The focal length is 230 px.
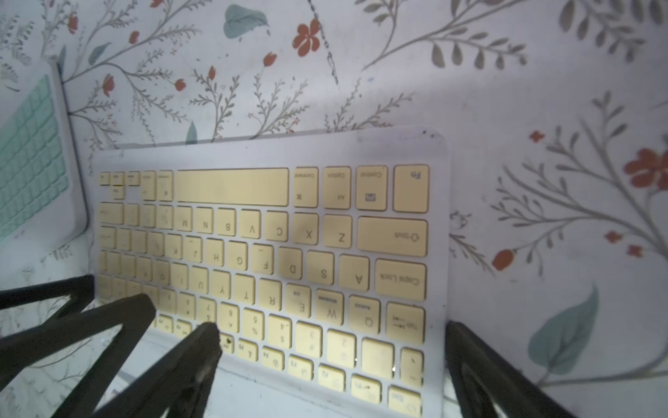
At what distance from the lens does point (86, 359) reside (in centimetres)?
19.9

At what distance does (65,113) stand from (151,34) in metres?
0.12

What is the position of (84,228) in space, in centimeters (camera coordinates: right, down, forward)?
(-21.0, 1.9, 19.8)

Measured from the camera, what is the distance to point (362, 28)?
0.363 feet

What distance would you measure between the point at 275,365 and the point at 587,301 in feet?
0.45

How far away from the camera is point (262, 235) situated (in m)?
0.13

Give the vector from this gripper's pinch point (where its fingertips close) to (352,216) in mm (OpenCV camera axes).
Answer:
(9, -46, 15)

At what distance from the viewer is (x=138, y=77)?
16.9cm

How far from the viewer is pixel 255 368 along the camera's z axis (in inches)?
5.13

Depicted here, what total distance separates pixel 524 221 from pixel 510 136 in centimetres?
3.1

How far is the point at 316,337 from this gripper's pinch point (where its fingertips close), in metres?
0.03

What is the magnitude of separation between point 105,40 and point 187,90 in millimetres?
104

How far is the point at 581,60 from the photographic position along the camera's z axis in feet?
0.27

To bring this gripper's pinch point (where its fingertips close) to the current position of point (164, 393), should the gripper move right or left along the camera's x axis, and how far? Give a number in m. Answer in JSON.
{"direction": "left", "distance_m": 0.048}

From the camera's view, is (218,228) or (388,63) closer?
(388,63)

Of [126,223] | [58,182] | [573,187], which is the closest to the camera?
[573,187]

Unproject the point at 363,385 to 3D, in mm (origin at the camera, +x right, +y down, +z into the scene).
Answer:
(15, 79, 109)

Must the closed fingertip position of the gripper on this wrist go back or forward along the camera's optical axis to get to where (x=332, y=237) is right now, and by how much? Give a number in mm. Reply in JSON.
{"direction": "forward", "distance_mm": 19}

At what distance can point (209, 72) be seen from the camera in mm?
145

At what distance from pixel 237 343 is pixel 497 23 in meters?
0.19

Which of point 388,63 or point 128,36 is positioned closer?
point 388,63

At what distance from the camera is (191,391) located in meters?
0.08

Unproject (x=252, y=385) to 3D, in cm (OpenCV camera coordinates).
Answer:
(-4.6, 9.8, 13.6)

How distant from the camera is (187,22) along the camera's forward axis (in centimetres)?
15.1

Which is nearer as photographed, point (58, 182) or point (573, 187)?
point (573, 187)

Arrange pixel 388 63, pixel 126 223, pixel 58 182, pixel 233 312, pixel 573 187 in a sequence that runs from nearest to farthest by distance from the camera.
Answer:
1. pixel 573 187
2. pixel 388 63
3. pixel 233 312
4. pixel 126 223
5. pixel 58 182

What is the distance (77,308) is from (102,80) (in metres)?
0.16
